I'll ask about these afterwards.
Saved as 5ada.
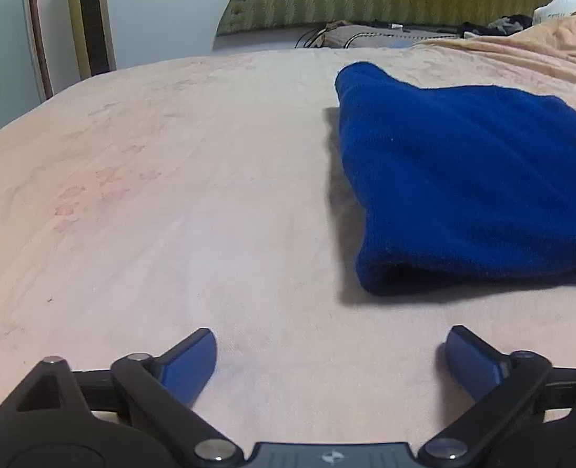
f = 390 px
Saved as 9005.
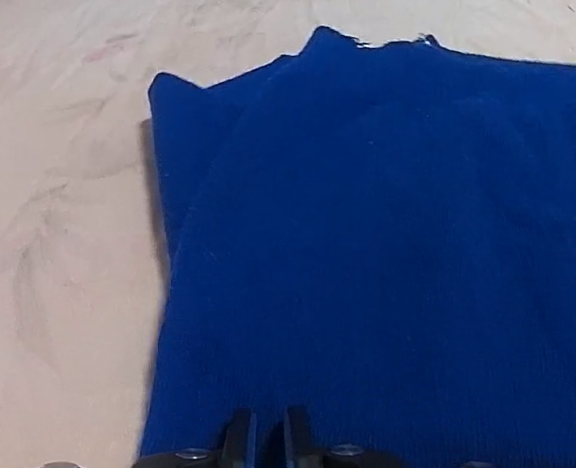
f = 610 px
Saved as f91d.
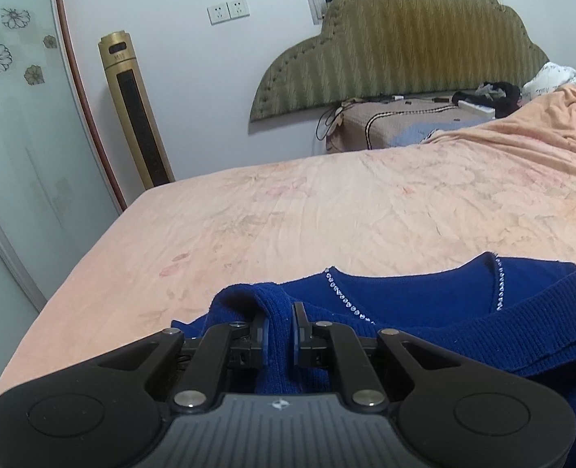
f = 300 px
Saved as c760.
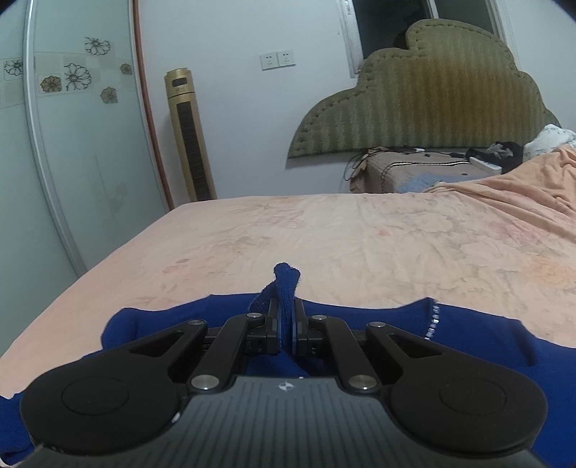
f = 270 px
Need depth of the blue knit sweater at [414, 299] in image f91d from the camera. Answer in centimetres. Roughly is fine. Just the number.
27
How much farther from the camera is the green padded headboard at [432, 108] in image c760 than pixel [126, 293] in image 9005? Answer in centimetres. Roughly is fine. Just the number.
95
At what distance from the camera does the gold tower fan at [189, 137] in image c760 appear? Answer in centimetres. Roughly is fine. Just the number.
111
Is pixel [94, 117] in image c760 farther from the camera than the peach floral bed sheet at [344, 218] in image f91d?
Yep.
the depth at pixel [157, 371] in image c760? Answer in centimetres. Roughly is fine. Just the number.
6
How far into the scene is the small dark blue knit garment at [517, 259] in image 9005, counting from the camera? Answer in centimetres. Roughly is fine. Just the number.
18
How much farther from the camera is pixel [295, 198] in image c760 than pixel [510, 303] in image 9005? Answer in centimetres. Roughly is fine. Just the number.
50
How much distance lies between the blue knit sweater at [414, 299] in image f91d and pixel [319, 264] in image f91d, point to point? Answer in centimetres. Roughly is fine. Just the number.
12
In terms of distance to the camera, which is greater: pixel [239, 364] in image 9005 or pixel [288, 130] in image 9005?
pixel [288, 130] in image 9005
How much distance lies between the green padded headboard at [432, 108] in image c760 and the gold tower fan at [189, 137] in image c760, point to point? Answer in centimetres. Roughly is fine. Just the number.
126
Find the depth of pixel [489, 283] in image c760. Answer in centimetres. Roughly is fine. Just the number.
28
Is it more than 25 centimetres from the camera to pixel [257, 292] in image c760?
Yep.
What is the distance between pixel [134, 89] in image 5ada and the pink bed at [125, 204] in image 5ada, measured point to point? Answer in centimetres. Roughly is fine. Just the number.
38
